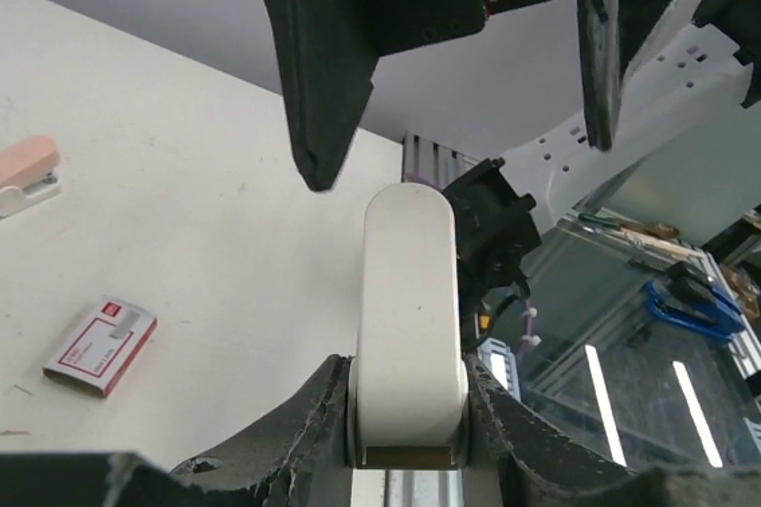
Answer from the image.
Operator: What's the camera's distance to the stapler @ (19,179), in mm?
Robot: ~382 millimeters
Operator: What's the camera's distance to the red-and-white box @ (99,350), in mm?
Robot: ~341 millimeters
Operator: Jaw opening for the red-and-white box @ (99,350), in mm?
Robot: ~42 millimeters
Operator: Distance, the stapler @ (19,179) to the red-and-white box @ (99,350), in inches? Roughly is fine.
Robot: ~6 inches
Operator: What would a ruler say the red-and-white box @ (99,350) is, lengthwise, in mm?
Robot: ~68 millimeters
